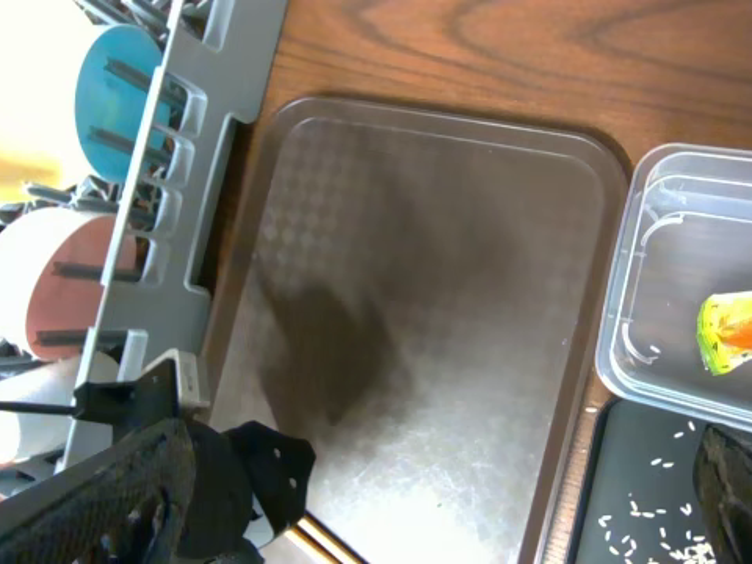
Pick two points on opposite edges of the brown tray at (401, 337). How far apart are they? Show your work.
True size ≈ 31.1 cm
Edge pixels: (217, 295), (588, 371)
Size in the image = √((588 − 217)² + (371 − 295)²) = 379 px
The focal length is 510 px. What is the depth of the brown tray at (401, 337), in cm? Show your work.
Depth = focal length × true size / size in the image = 510 × 31.1 / 379 = 41.8 cm
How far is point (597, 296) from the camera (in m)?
0.358
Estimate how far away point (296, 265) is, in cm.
42.4
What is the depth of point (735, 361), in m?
0.309
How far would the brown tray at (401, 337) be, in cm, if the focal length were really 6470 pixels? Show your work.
Depth = focal length × true size / size in the image = 6470 × 31.1 / 379 = 530.9 cm
